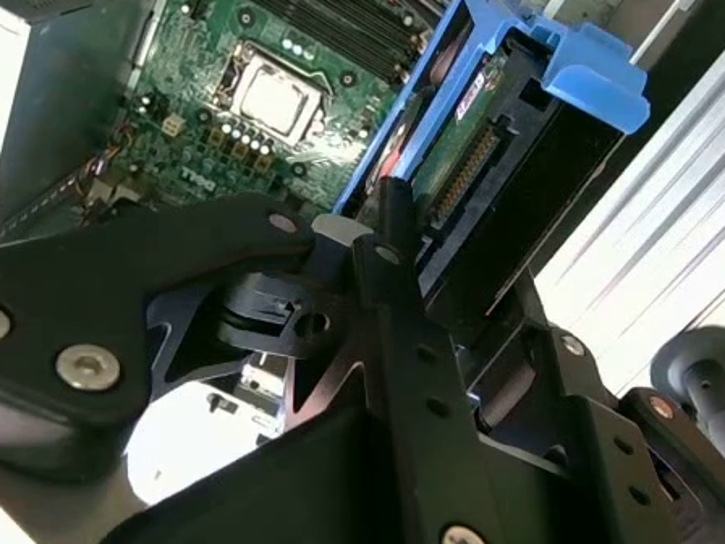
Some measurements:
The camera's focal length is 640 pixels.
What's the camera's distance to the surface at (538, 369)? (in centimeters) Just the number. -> 12.2
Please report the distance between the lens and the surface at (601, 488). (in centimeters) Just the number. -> 8.3
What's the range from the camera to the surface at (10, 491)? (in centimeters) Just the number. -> 6.7
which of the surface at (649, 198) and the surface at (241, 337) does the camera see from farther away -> surface at (649, 198)
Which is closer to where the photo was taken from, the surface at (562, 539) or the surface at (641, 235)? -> surface at (562, 539)
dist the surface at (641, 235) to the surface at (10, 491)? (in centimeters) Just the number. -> 48.1
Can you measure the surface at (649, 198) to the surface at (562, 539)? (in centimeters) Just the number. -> 43.1
